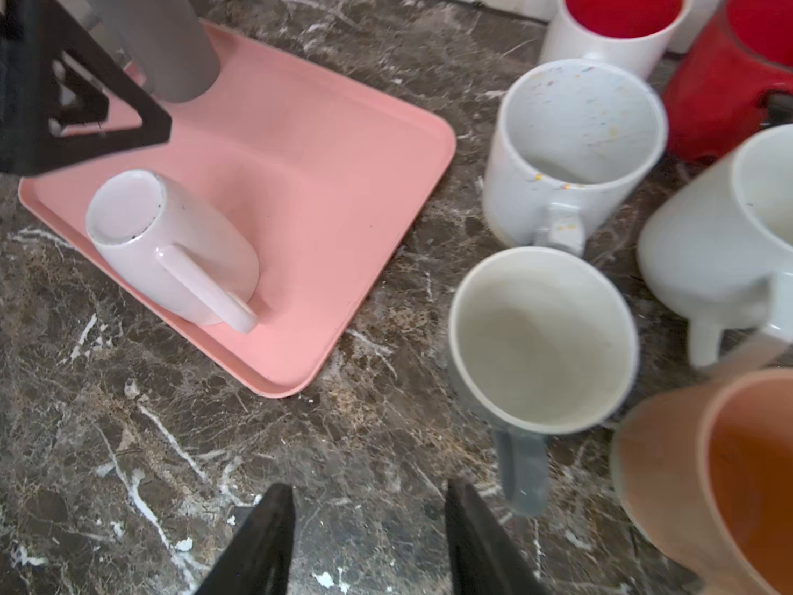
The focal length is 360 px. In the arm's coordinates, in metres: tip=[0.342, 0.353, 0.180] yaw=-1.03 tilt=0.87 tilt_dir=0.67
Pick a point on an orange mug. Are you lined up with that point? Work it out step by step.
Orange mug: at (748, 464)
Going straight down, the gripper lands at: (402, 473)
Error right in the picture ≈ 0.204 m
Error up in the picture ≈ 0.004 m
Picture right, in the arm's axes = (cos(yaw), sin(yaw)) = (cos(-1.03), sin(-1.03)) = (0.515, -0.857)
Picture up, in the arm's axes = (-sin(yaw), cos(yaw)) = (0.857, 0.515)
Move = error right × picture right + error up × picture up = 0.204 × (0.515, -0.857) + 0.004 × (0.857, 0.515) = (0.108, -0.173) m
Target = tip + move = (0.342, 0.353) + (0.108, -0.173) = (0.450, 0.180) m
Length of the move = √(0.108² + (-0.173)²) = 0.204 m
Lined up (within 0.02 m)? 0.204 ≥ 0.02, so no
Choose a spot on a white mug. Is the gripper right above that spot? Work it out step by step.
White mug: at (174, 249)
Going straight down, the gripper lands at: (402, 473)
Error right in the picture ≈ -0.130 m
Error up in the picture ≈ 0.120 m
Picture right, in the arm's axes = (cos(yaw), sin(yaw)) = (cos(-1.03), sin(-1.03)) = (0.515, -0.857)
Picture up, in the arm's axes = (-sin(yaw), cos(yaw)) = (0.857, 0.515)
Move = error right × picture right + error up × picture up = -0.130 × (0.515, -0.857) + 0.120 × (0.857, 0.515) = (0.036, 0.173) m
Target = tip + move = (0.342, 0.353) + (0.036, 0.173) = (0.378, 0.526) m
Length of the move = √(0.036² + 0.173²) = 0.177 m
Lined up (within 0.02 m)? 0.177 ≥ 0.02, so no
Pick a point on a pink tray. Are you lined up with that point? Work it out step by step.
Pink tray: at (318, 159)
Going straight down, the gripper lands at: (402, 473)
Error right in the picture ≈ -0.069 m
Error up in the picture ≈ 0.251 m
Picture right, in the arm's axes = (cos(yaw), sin(yaw)) = (cos(-1.03), sin(-1.03)) = (0.515, -0.857)
Picture up, in the arm's axes = (-sin(yaw), cos(yaw)) = (0.857, 0.515)
Move = error right × picture right + error up × picture up = -0.069 × (0.515, -0.857) + 0.251 × (0.857, 0.515) = (0.180, 0.188) m
Target = tip + move = (0.342, 0.353) + (0.180, 0.188) = (0.522, 0.541) m
Length of the move = √(0.180² + 0.188²) = 0.260 m
Lined up (within 0.02 m)? 0.260 ≥ 0.02, so no
